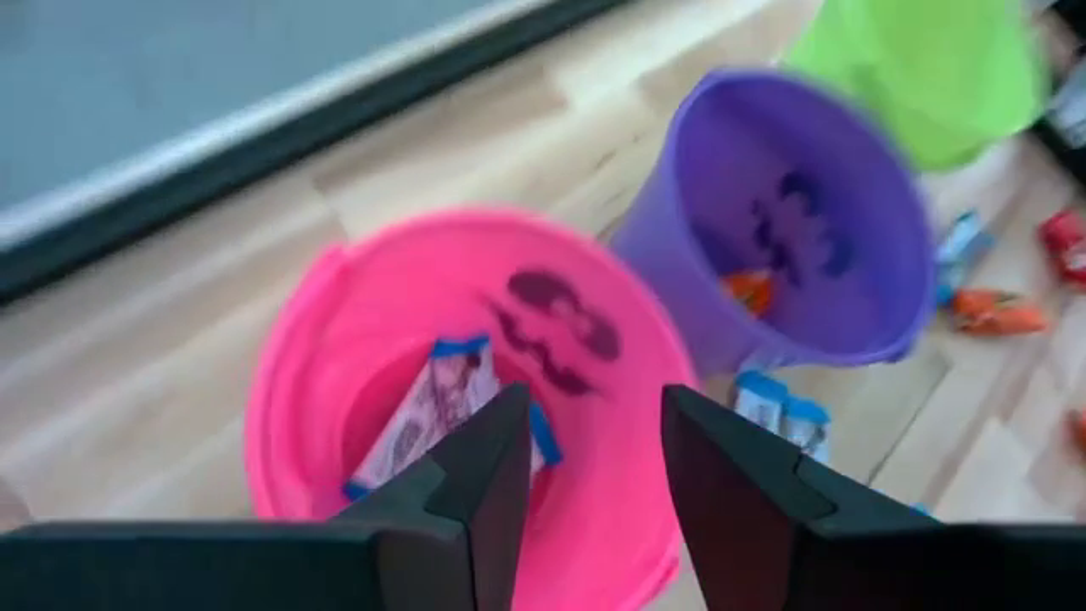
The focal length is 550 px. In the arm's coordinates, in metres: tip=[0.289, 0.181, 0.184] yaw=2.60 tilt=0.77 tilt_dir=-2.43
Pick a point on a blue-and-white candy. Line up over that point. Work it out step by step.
Blue-and-white candy: pixel (425, 416)
Where the gripper would land: (463, 480)
Error right in the image ≈ -0.022 m
Error up in the image ≈ 0.027 m
Image right, in the arm's axes = (cos(yaw), sin(yaw)) = (cos(2.60), sin(2.60)) = (-0.857, 0.516)
Image up, in the arm's axes = (-sin(yaw), cos(yaw)) = (-0.516, -0.857)
Move = error right * image right + error up * image up = -0.022 * (-0.857, 0.516) + 0.027 * (-0.516, -0.857) = (0.005, -0.034) m
Target = tip + move = (0.289, 0.181) + (0.005, -0.034) = (0.294, 0.147) m
Length of the move = sqrt(0.005^2 + (-0.034)^2) = 0.034 m
Lined up to begin with (within 0.02 m)? 0.034 >= 0.02, so no
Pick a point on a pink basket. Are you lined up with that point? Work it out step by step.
Pink basket: pixel (340, 374)
Where the gripper would land: (463, 480)
Error right in the image ≈ -0.061 m
Error up in the image ≈ 0.037 m
Image right, in the arm's axes = (cos(yaw), sin(yaw)) = (cos(2.60), sin(2.60)) = (-0.857, 0.516)
Image up, in the arm's axes = (-sin(yaw), cos(yaw)) = (-0.516, -0.857)
Move = error right * image right + error up * image up = -0.061 * (-0.857, 0.516) + 0.037 * (-0.516, -0.857) = (0.033, -0.063) m
Target = tip + move = (0.289, 0.181) + (0.033, -0.063) = (0.322, 0.118) m
Length of the move = sqrt(0.033^2 + (-0.063)^2) = 0.071 m
Lined up (within 0.02 m)? 0.071 >= 0.02, so no
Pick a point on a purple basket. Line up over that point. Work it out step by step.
Purple basket: pixel (815, 187)
Where the gripper would land: (463, 480)
Error right in the image ≈ 0.178 m
Error up in the image ≈ 0.154 m
Image right, in the arm's axes = (cos(yaw), sin(yaw)) = (cos(2.60), sin(2.60)) = (-0.857, 0.516)
Image up, in the arm's axes = (-sin(yaw), cos(yaw)) = (-0.516, -0.857)
Move = error right * image right + error up * image up = 0.178 * (-0.857, 0.516) + 0.154 * (-0.516, -0.857) = (-0.232, -0.040) m
Target = tip + move = (0.289, 0.181) + (-0.232, -0.040) = (0.057, 0.141) m
Length of the move = sqrt((-0.232)^2 + (-0.040)^2) = 0.235 m
Lined up to begin with (within 0.02 m)? 0.235 >= 0.02, so no
